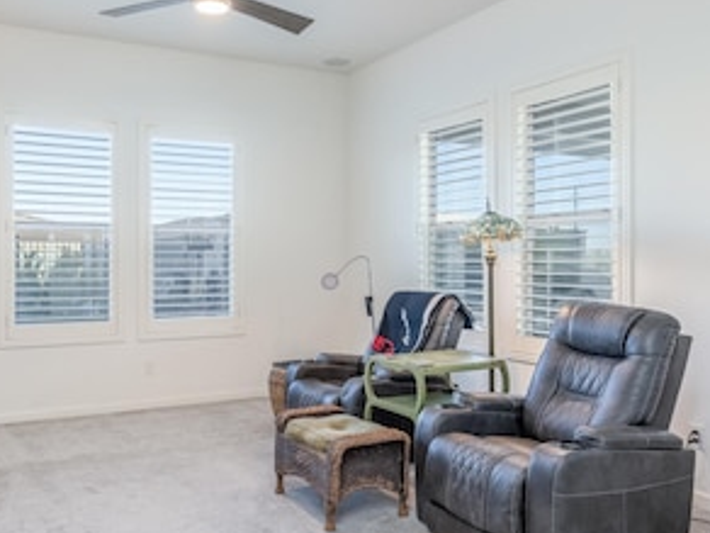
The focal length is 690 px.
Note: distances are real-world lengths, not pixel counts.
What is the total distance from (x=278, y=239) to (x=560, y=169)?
2.79 meters

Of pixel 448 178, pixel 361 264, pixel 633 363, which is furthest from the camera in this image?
pixel 361 264

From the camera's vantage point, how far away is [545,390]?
11.1 feet

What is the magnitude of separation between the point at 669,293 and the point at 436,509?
179 centimetres

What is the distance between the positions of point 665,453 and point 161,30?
453 cm

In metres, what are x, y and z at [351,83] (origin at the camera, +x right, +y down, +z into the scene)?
(-0.05, -1.76, 6.74)

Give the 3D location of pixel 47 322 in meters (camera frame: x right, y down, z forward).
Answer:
(-2.44, 0.45, 5.35)

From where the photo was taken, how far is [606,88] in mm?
4195

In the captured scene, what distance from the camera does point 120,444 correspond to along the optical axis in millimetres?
4643

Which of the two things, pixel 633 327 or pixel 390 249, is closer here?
pixel 633 327

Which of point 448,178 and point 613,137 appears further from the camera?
point 448,178

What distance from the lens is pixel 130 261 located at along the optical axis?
224 inches

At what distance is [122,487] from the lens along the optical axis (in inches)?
148

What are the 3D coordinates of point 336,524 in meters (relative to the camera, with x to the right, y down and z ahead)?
(-0.09, 1.23, 3.28)

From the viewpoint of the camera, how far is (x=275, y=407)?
5169mm

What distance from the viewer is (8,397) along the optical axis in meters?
5.16

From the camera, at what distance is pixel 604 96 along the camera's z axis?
13.9 feet

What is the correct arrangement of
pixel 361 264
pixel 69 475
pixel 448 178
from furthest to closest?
pixel 361 264
pixel 448 178
pixel 69 475

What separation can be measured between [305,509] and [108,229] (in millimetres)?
3167

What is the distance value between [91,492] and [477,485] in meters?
2.12

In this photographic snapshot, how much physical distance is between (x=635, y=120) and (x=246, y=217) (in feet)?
11.2

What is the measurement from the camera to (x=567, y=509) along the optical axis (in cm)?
260
